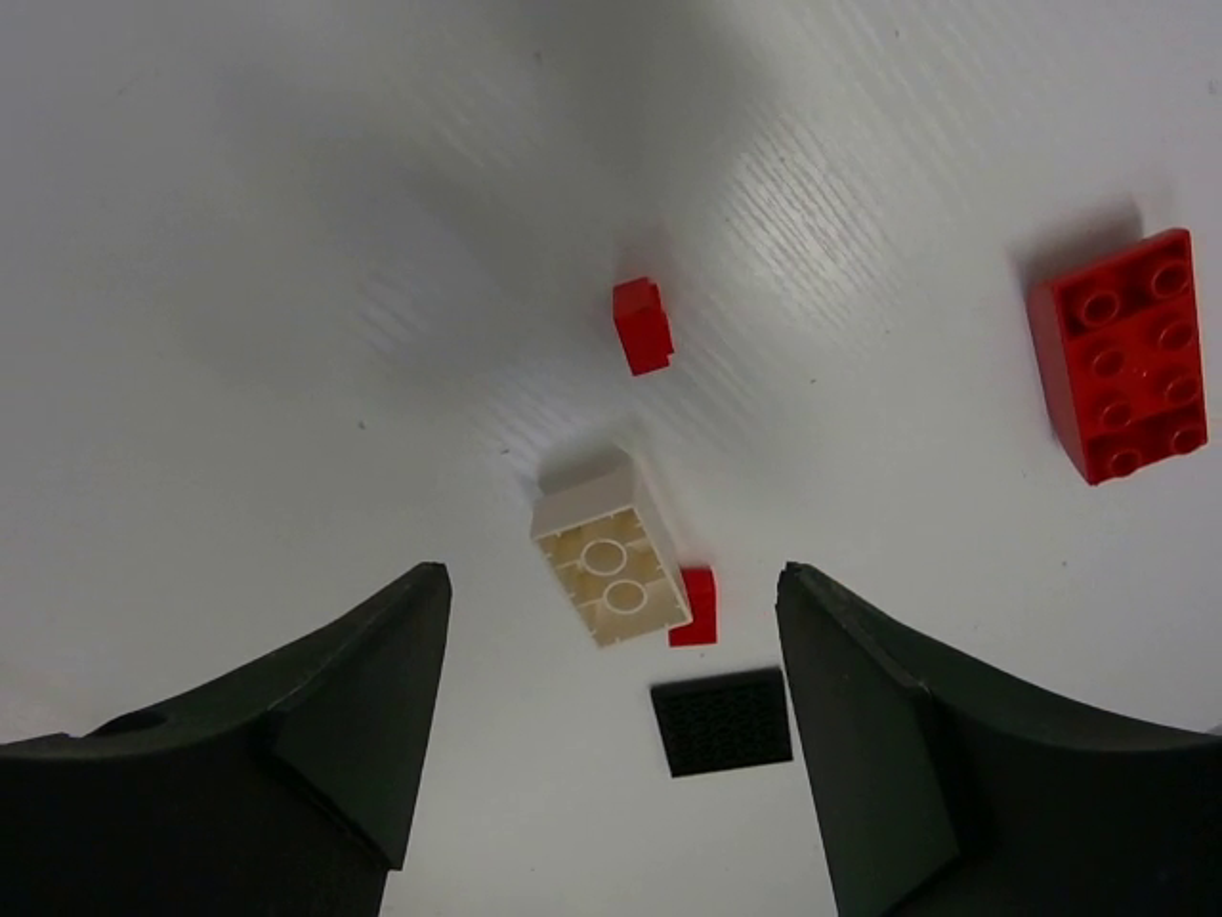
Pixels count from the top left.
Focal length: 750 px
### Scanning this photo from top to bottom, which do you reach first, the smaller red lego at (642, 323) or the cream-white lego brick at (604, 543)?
the smaller red lego

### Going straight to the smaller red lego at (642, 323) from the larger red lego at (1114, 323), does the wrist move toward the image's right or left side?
left

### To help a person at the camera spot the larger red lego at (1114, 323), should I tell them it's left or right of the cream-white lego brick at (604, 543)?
right

